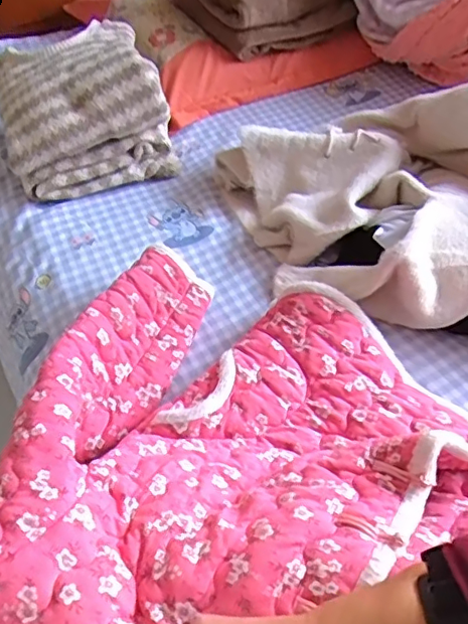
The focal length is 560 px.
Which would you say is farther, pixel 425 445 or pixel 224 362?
pixel 224 362

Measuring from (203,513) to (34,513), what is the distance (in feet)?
0.466

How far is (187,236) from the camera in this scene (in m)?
0.868

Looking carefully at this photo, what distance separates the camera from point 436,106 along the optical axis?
34.22 inches

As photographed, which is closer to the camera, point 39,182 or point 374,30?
point 39,182

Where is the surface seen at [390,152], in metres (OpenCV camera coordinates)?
(0.243, -0.248, 0.875)

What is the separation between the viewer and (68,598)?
413mm

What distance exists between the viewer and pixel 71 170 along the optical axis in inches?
35.63

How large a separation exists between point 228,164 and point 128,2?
1.857 ft

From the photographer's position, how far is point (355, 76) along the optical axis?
119.7cm

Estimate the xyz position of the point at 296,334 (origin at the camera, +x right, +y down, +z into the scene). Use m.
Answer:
(0.075, 0.027, 0.669)

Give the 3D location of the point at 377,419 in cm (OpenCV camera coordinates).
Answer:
(15.6, 11.6, 60.4)

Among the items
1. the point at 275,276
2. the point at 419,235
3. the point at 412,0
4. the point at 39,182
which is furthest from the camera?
the point at 412,0

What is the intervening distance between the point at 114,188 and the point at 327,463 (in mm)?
627

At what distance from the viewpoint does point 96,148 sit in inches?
36.15

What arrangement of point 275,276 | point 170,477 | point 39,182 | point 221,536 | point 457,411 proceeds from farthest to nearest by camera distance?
point 39,182
point 275,276
point 457,411
point 170,477
point 221,536

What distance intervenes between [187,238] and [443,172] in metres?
0.429

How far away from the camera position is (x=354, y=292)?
0.716 meters

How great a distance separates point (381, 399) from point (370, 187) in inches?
13.38

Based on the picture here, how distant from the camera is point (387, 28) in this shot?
1.136 m

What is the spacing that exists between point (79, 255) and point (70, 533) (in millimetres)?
482

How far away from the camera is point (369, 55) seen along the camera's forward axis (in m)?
1.184

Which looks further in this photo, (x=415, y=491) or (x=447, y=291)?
(x=447, y=291)
